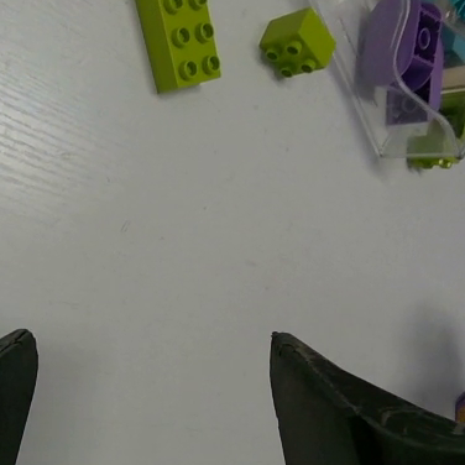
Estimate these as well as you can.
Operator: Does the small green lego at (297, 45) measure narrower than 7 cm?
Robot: Yes
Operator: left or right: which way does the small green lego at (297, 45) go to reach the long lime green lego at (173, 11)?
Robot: left
